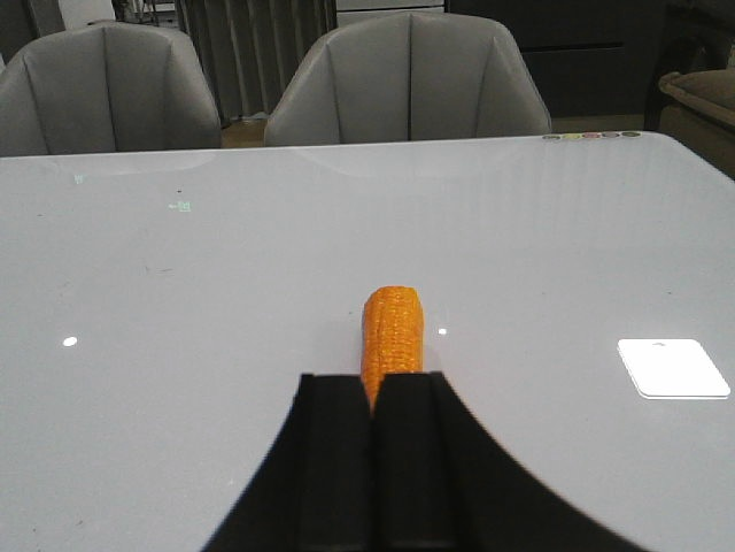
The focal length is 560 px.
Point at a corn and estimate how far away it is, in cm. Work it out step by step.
Pixel: (392, 334)
Opposite edges: (363, 348), (423, 350)
Size in pixels = sqrt((423 - 363)^2 + (350 - 348)^2) = 60 px
Real size: about 3.8 cm
Distance = focal length * real size / size in pixels = 560 * 3.8 / 60 = 35.5 cm
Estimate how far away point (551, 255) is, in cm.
52.6
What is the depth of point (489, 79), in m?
0.97
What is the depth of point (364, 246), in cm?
56.6
